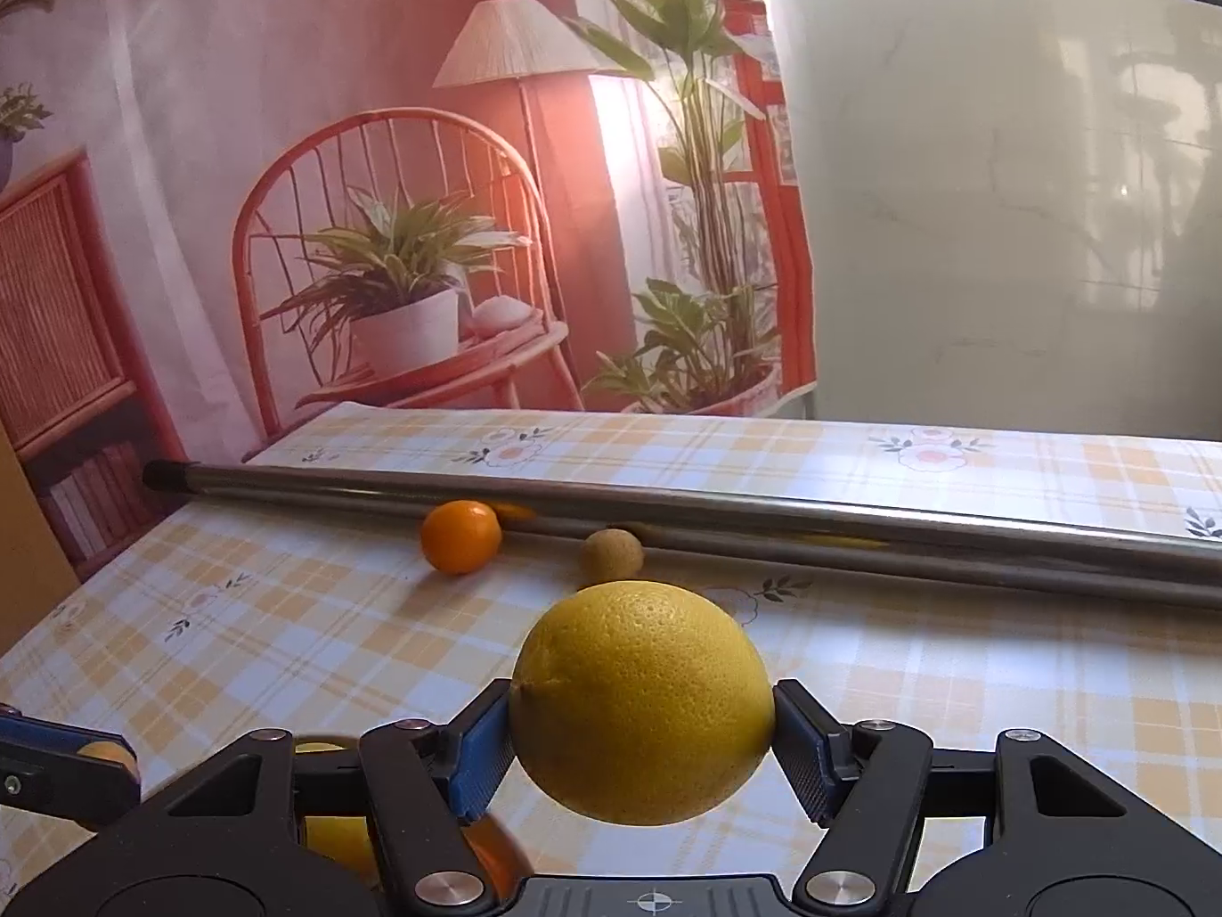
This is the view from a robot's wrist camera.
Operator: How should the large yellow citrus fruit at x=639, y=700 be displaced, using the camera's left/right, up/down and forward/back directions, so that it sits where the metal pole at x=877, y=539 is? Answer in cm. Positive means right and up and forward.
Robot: (+9.1, +2.6, +14.1)
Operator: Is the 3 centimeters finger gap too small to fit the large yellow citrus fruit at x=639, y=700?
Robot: Yes.
